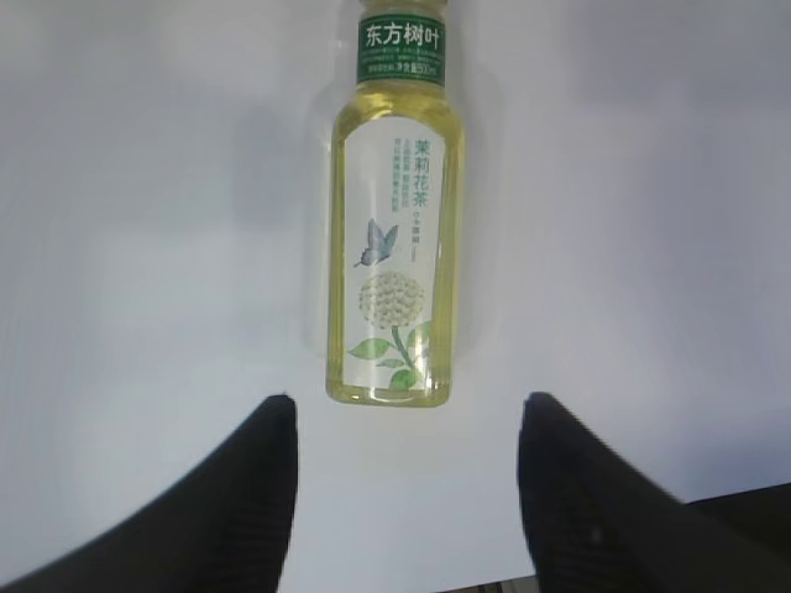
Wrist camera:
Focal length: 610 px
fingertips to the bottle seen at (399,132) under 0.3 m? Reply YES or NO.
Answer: YES
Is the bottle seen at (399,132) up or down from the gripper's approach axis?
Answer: up
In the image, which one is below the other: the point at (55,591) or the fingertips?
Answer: the point at (55,591)
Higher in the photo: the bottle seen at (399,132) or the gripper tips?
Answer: the bottle seen at (399,132)
